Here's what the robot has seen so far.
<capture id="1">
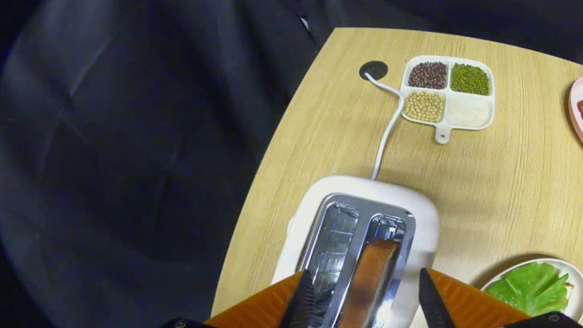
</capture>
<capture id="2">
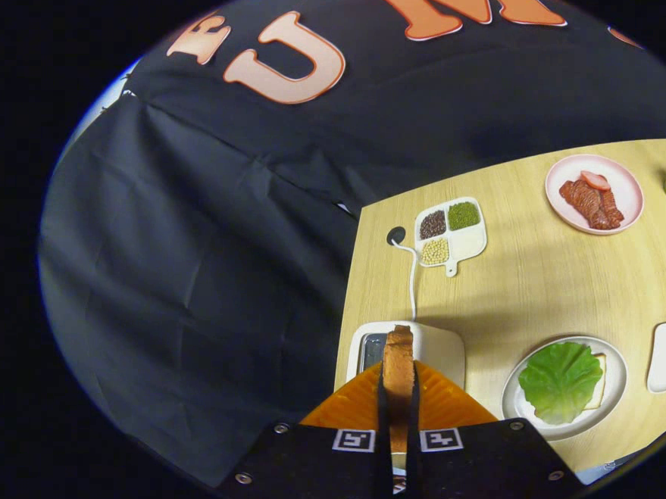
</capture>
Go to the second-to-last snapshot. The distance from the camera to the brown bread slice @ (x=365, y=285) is 0.154 m.
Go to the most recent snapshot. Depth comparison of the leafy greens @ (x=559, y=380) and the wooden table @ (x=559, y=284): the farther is the wooden table.
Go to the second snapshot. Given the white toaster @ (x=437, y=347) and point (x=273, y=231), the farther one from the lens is point (x=273, y=231).
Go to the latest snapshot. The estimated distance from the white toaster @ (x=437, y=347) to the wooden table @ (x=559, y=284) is 0.239 m.
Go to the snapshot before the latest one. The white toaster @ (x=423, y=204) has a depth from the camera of 0.181 m.
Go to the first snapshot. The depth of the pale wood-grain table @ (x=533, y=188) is 0.248 m.
